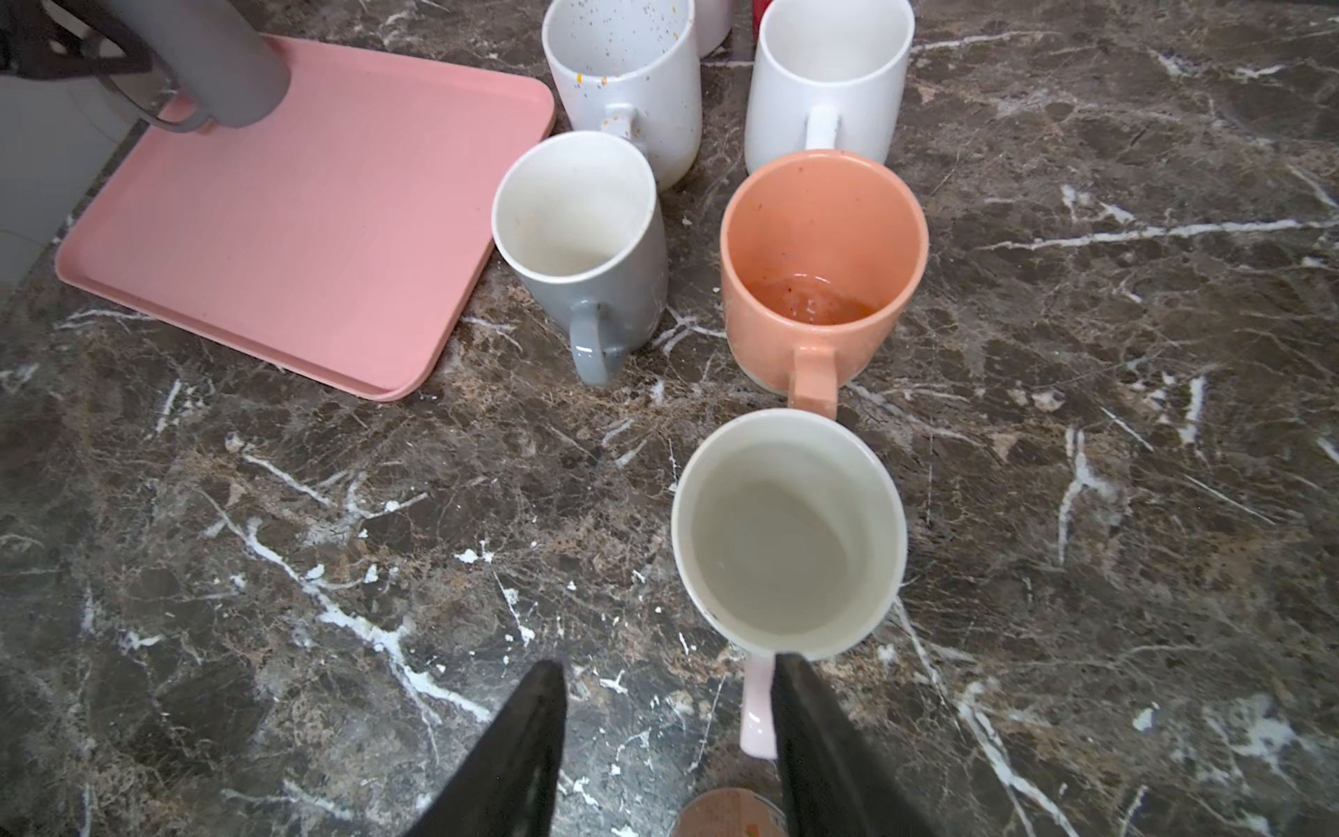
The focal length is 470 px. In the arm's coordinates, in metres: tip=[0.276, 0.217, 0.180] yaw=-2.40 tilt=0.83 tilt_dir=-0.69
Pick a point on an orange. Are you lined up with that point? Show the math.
Orange: pixel (821, 246)
Where the gripper would land if it went straight down: (713, 628)
Error right in the picture ≈ 0.072 m
Error up in the picture ≈ 0.186 m
Picture right, in the arm's axes = (cos(yaw), sin(yaw)) = (cos(-2.40), sin(-2.40)) = (-0.737, -0.675)
Picture up, in the arm's axes = (-sin(yaw), cos(yaw)) = (0.675, -0.737)
Move = error right * picture right + error up * picture up = 0.072 * (-0.737, -0.675) + 0.186 * (0.675, -0.737) = (0.072, -0.186) m
New position = tip + move = (0.276, 0.217) + (0.072, -0.186) = (0.348, 0.031) m
Length of the move = sqrt(0.072^2 + (-0.186)^2) = 0.199 m
Lined up (within 0.02 m)? 0.199 >= 0.02, so no
